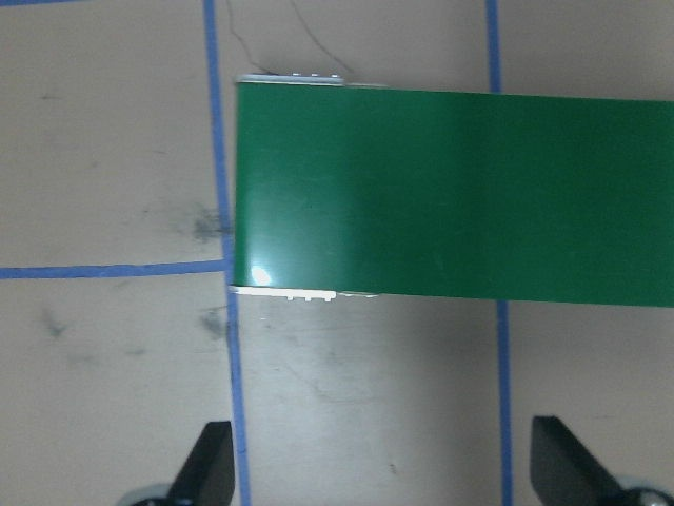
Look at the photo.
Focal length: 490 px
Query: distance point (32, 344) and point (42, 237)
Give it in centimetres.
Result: Approximately 9.9cm
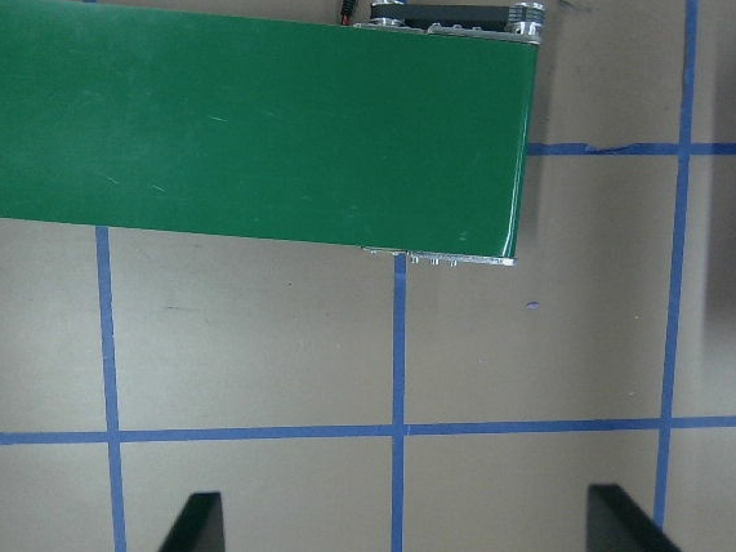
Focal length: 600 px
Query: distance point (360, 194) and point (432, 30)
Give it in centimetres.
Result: Approximately 12.4cm
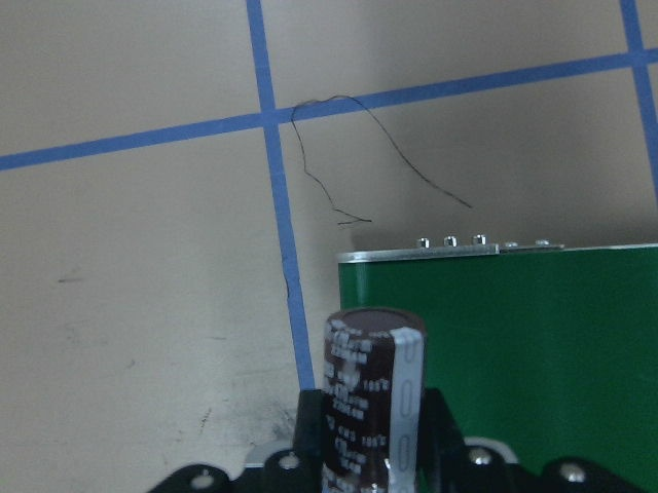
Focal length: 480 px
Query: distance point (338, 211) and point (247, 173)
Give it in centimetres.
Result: Approximately 6.6cm
